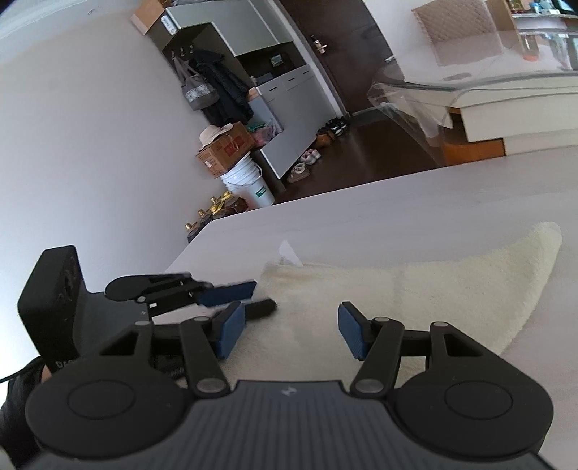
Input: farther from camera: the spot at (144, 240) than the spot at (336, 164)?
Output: no
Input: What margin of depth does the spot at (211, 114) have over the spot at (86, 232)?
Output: approximately 0.73 meters
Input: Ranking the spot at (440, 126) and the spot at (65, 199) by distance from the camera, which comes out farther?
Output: the spot at (65, 199)
